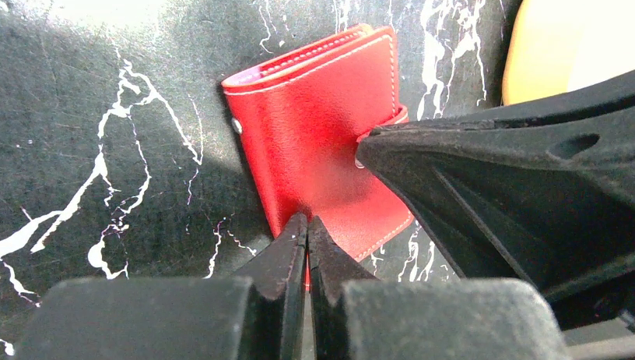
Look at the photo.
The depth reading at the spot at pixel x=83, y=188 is 10.6 centimetres.
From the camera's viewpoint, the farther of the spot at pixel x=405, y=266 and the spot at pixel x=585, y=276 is the spot at pixel x=405, y=266.
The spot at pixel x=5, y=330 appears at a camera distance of 10.5 centimetres.
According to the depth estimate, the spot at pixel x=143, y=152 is 11.3 centimetres from the camera.
